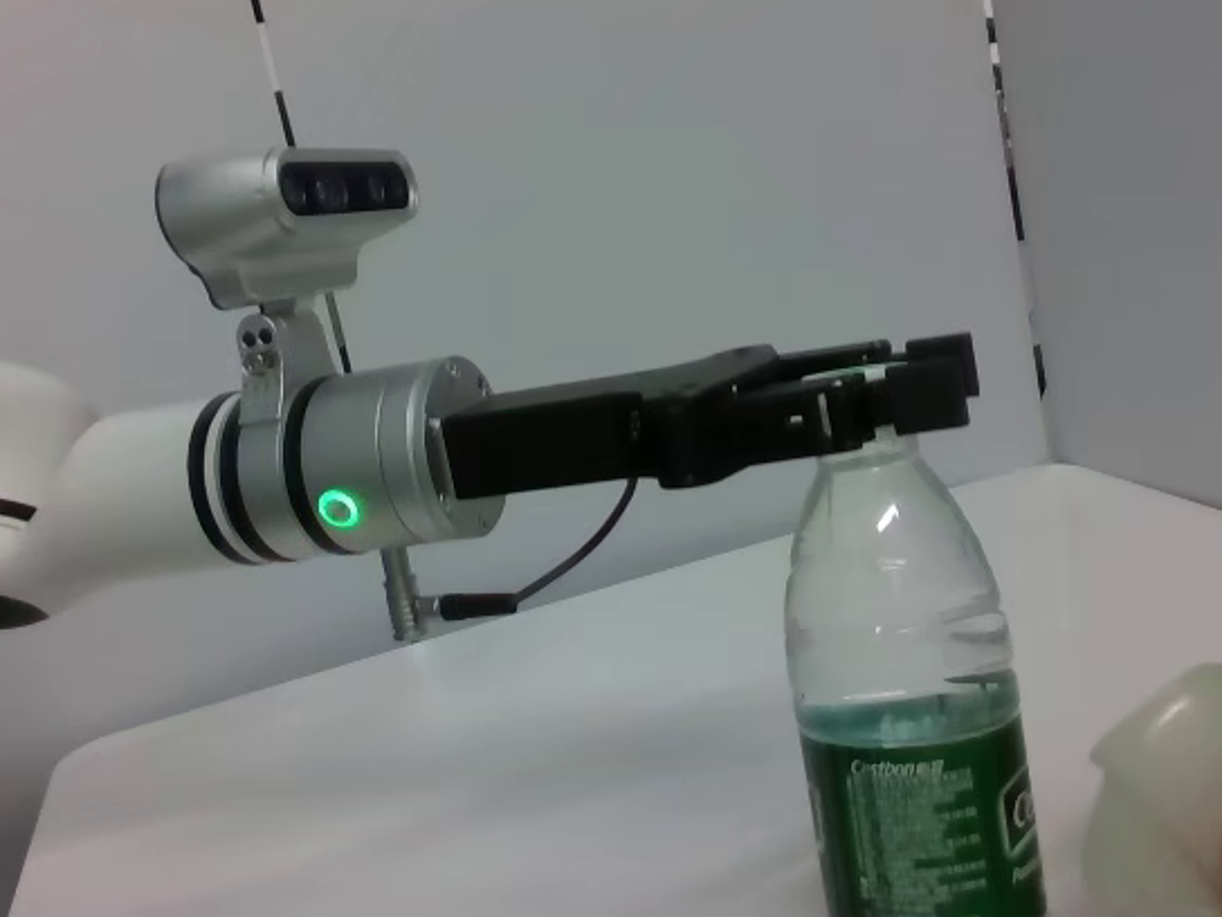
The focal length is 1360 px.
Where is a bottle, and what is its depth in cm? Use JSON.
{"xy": [895, 630], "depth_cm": 33.6}
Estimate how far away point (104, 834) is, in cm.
59.8
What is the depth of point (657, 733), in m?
0.581
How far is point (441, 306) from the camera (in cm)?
74.7
